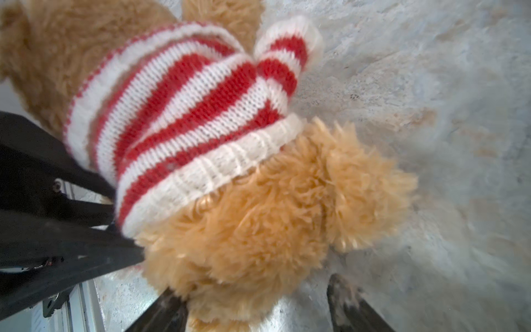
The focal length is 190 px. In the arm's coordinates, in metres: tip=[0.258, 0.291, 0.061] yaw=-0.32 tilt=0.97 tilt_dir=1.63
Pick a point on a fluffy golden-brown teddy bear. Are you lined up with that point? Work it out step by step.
Fluffy golden-brown teddy bear: pixel (244, 188)
Where the gripper would land if lowered vertically: (285, 278)
Gap right in the picture ≈ 0.013 m (measured in the arm's xy plane; from this camera angle, the point appears left of the landing spot)
Gap up in the picture ≈ 0.036 m
Picture right, in the arm's axes = (cos(yaw), sin(yaw)) = (cos(-0.32), sin(-0.32)) = (0.949, -0.315)
Picture up, in the arm's axes = (-sin(yaw), cos(yaw)) = (0.315, 0.949)
Move = gap right × picture right + gap up × picture up = 0.013 × (0.949, -0.315) + 0.036 × (0.315, 0.949) = (0.024, 0.030) m
Target = tip + move = (0.258, 0.291) + (0.024, 0.030) = (0.282, 0.321) m
Length of the move = √(0.024² + 0.030²) = 0.038 m
Lined up (within 0.02 m)? 0.038 ≥ 0.02, so no
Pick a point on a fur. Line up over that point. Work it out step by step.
Fur: pixel (323, 168)
Where the gripper would land if lowered vertically: (285, 278)
Gap right in the picture ≈ 0.042 m
Gap up in the picture ≈ 0.047 m
Picture right, in the arm's axes = (cos(yaw), sin(yaw)) = (cos(-0.32), sin(-0.32)) = (0.949, -0.315)
Picture up, in the arm's axes = (-sin(yaw), cos(yaw)) = (0.315, 0.949)
Move = gap right × picture right + gap up × picture up = 0.042 × (0.949, -0.315) + 0.047 × (0.315, 0.949) = (0.055, 0.031) m
Target = tip + move = (0.258, 0.291) + (0.055, 0.031) = (0.313, 0.322) m
Length of the move = √(0.055² + 0.031²) = 0.063 m
Lined up before the move (within 0.02 m)? 0.063 ≥ 0.02, so no
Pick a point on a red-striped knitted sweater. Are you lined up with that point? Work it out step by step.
Red-striped knitted sweater: pixel (179, 115)
Where the gripper would land if lowered vertically: (285, 278)
Gap right in the picture ≈ -0.003 m
Gap up in the picture ≈ 0.060 m
Picture right, in the arm's axes = (cos(yaw), sin(yaw)) = (cos(-0.32), sin(-0.32)) = (0.949, -0.315)
Picture up, in the arm's axes = (-sin(yaw), cos(yaw)) = (0.315, 0.949)
Move = gap right × picture right + gap up × picture up = -0.003 × (0.949, -0.315) + 0.060 × (0.315, 0.949) = (0.016, 0.058) m
Target = tip + move = (0.258, 0.291) + (0.016, 0.058) = (0.274, 0.349) m
Length of the move = √(0.016² + 0.058²) = 0.060 m
Lined up (within 0.02 m)? 0.060 ≥ 0.02, so no
